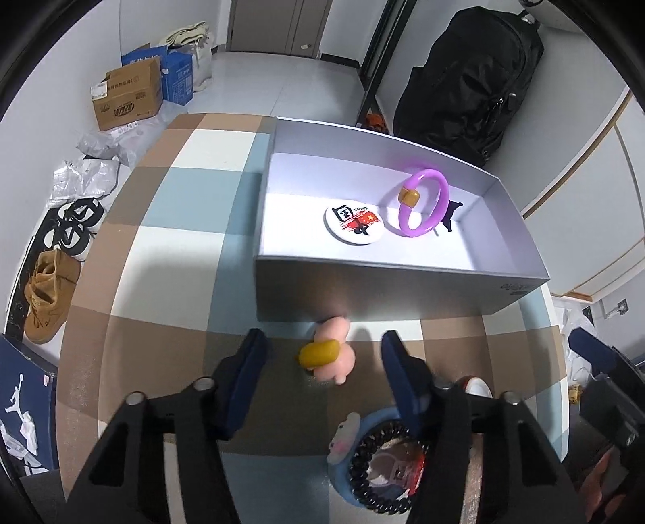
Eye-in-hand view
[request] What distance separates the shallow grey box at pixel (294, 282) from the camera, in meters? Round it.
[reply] 0.09
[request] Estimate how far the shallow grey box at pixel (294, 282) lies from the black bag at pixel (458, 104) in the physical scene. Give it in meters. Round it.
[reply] 0.46
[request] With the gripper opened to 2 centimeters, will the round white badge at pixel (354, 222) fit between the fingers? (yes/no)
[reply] No
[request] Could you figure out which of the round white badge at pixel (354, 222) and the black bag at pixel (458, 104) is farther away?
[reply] black bag
